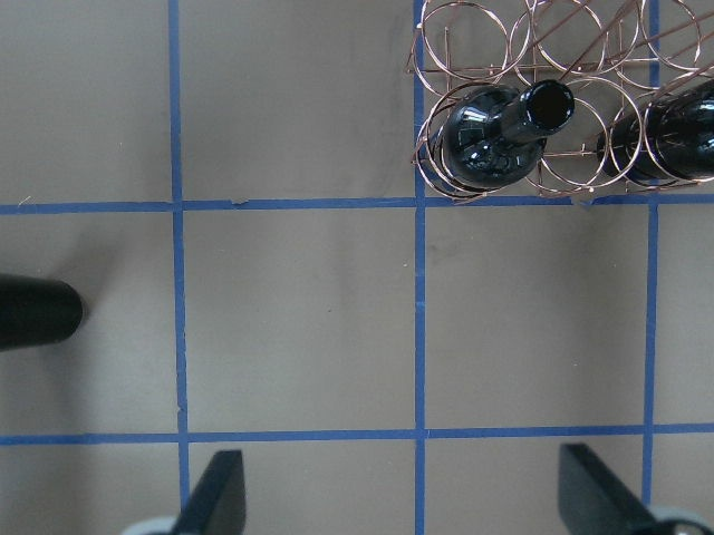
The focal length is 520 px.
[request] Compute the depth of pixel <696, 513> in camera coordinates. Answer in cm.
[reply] I'd say 54.6 centimetres.
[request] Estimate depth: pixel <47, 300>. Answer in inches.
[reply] Maybe 18.4 inches.
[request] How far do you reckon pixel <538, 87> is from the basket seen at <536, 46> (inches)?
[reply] The distance is about 11.5 inches.
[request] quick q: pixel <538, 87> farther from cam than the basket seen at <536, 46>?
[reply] No.
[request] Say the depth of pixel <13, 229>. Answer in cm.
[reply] The camera is 52.1 centimetres from pixel <13, 229>.
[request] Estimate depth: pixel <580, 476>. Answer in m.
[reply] Roughly 0.130 metres from the viewpoint.
